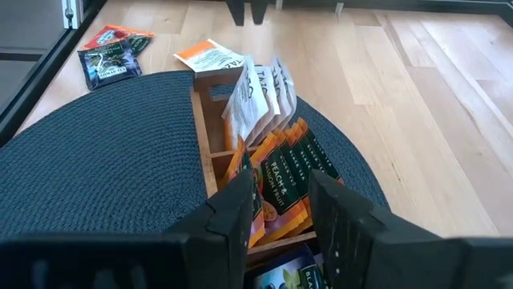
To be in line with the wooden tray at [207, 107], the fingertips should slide 6.0 cm left.
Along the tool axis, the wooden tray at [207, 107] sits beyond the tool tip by 15.3 cm.
